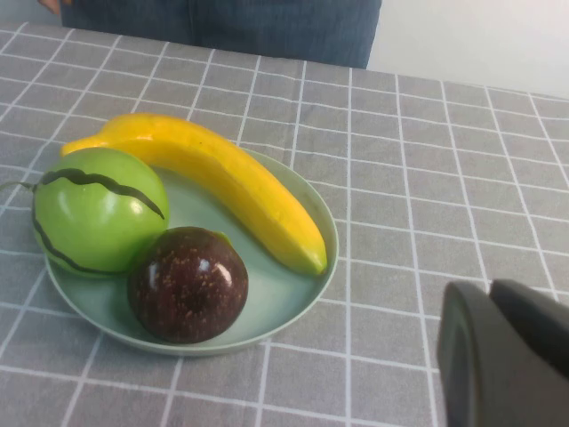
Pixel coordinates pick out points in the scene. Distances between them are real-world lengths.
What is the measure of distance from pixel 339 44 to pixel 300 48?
0.148ft

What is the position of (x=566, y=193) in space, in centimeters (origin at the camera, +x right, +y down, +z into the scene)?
(24.4, -2.2, 45.5)

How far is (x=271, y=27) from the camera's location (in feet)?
1.97

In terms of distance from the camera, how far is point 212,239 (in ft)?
1.00

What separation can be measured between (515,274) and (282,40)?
0.37 m

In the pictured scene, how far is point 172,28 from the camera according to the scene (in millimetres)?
613

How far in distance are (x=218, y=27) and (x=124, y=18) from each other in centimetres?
10.8

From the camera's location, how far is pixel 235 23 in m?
0.60

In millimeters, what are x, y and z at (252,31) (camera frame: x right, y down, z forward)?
(-28, -211, 603)

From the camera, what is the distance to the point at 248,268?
0.35 metres

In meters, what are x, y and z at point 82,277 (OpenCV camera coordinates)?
(-0.118, 0.035, 0.325)

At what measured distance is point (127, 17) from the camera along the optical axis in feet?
2.00

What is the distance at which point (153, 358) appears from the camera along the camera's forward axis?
30.1cm

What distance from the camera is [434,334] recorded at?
33.6cm

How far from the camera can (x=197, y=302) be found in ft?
0.94
